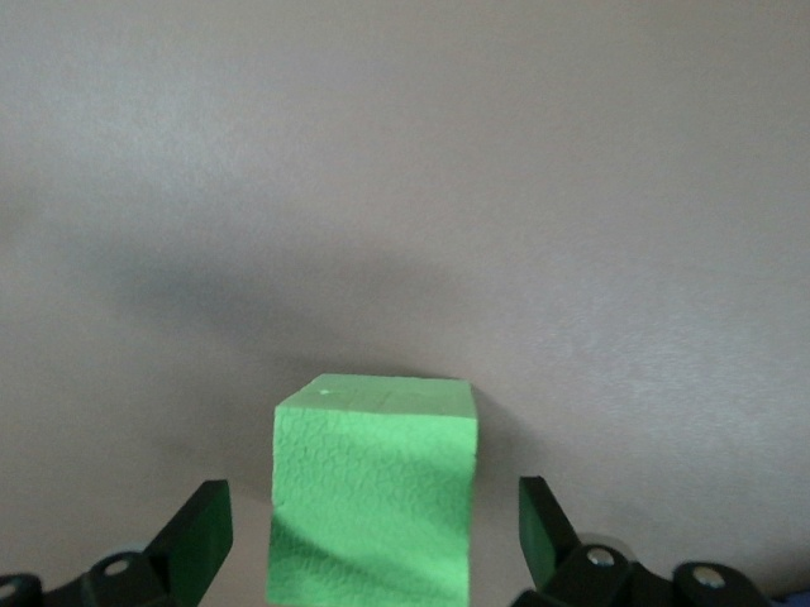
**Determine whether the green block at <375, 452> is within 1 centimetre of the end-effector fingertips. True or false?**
False.

